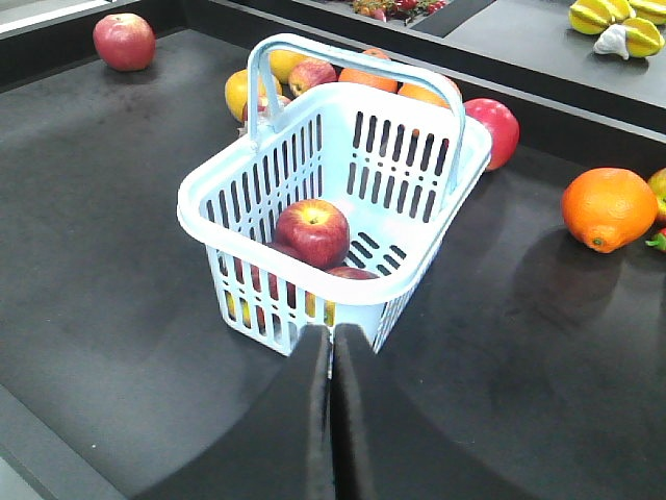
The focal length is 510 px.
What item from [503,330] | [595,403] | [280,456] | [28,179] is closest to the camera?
[280,456]

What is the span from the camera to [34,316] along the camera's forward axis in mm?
481

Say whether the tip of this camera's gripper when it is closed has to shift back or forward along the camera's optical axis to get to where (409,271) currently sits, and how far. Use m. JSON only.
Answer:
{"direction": "forward", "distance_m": 0.228}

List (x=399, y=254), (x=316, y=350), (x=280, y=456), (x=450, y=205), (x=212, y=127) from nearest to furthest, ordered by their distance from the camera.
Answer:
(x=280, y=456) < (x=316, y=350) < (x=450, y=205) < (x=399, y=254) < (x=212, y=127)

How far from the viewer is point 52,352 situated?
45.3cm

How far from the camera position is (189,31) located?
3.400ft

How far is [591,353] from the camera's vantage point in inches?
19.61

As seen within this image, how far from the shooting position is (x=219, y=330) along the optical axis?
483 millimetres

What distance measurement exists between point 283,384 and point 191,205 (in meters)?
0.333

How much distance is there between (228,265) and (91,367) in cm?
16.2

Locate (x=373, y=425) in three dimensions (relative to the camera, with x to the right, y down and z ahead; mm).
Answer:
(5, 28, 75)

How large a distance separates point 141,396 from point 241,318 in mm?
103

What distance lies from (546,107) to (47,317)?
670mm

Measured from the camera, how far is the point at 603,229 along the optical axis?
1.876ft

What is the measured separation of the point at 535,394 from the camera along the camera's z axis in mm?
459

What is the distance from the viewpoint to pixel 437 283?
55.0 centimetres

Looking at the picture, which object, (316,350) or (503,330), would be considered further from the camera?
(503,330)

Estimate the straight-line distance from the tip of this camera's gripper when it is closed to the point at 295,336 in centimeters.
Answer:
32.0

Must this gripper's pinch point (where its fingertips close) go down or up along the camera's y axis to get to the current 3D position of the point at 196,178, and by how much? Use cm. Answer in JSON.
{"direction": "up", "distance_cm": 7.6}

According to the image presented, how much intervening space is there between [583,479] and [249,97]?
15.89 inches

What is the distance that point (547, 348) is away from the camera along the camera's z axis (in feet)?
1.636

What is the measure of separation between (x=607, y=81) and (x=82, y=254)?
91.7 centimetres

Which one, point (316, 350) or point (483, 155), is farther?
point (483, 155)

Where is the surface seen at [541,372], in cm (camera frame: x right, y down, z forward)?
(18.6, 12.6, 47.7)

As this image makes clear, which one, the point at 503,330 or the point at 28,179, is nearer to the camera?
the point at 503,330

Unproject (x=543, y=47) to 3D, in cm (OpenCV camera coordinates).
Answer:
(41.9, -39.0, 106.5)

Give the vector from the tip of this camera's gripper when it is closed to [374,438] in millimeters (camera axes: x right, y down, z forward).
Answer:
(5, -2, -49)
